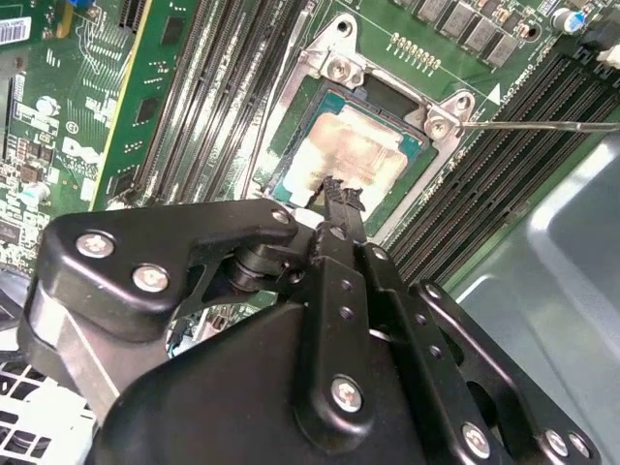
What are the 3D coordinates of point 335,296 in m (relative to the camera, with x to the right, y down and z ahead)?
(0.006, 0.015, 0.086)

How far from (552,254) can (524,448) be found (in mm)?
110

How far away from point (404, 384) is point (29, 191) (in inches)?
7.41

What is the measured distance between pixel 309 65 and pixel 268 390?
122 mm

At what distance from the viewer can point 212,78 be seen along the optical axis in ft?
0.488

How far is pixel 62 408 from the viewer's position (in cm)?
22.9

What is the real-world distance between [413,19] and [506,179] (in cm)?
8.0

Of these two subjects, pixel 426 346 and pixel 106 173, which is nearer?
pixel 426 346

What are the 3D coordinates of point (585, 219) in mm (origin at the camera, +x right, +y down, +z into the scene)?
(117, -5, 160)

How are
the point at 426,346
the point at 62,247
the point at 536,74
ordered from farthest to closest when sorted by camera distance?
1. the point at 536,74
2. the point at 426,346
3. the point at 62,247

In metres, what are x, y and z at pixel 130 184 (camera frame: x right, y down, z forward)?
(-0.076, -0.020, 0.164)

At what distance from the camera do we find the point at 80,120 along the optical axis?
0.527 ft

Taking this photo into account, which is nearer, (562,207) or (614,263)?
(614,263)

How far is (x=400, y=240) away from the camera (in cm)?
18.9

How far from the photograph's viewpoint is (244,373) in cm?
6.4

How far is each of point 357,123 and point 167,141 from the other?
80mm

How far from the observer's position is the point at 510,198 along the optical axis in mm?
178

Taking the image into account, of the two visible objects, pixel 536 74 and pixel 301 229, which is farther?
pixel 536 74

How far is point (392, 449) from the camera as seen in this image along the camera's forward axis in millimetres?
64

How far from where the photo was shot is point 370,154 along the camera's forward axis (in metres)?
0.158

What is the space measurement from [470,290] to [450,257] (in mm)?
22

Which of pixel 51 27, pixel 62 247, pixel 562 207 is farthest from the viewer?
pixel 562 207

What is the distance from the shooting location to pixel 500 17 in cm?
13.6
